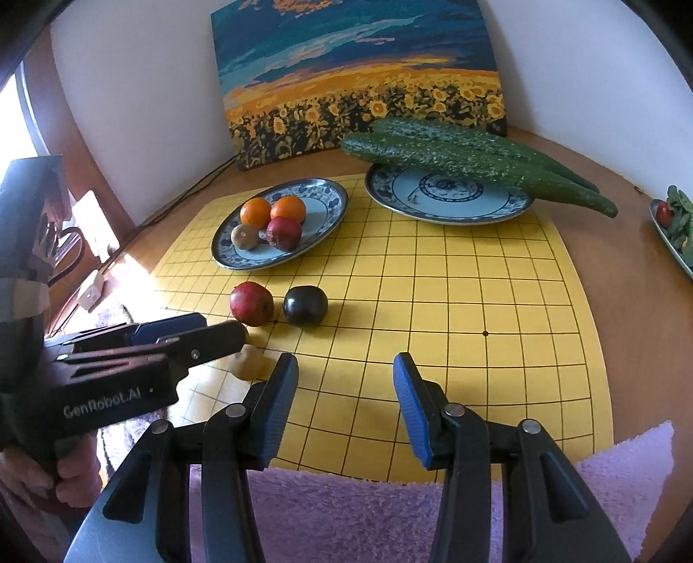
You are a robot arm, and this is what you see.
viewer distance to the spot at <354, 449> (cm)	12
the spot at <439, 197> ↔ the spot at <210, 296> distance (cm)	24
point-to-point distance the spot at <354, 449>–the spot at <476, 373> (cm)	8
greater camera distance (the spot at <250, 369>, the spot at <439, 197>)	spot at <439, 197>
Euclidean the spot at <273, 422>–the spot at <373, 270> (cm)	14
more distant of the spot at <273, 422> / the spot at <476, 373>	spot at <476, 373>
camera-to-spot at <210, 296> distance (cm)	22
